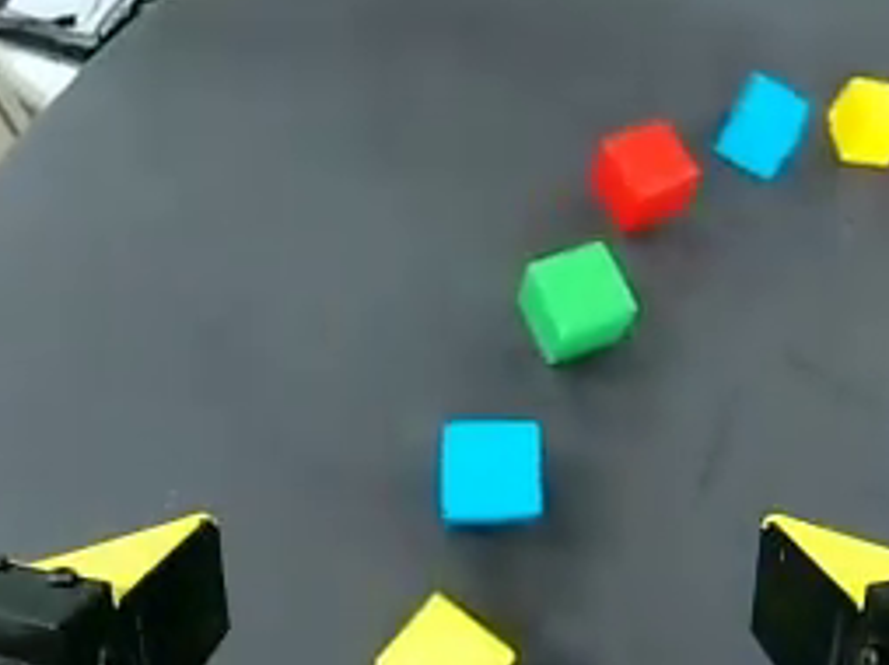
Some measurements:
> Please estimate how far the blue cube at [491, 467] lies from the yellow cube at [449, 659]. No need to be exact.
6 centimeters
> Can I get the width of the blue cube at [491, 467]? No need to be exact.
3 centimeters
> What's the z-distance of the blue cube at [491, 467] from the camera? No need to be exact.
23 centimeters
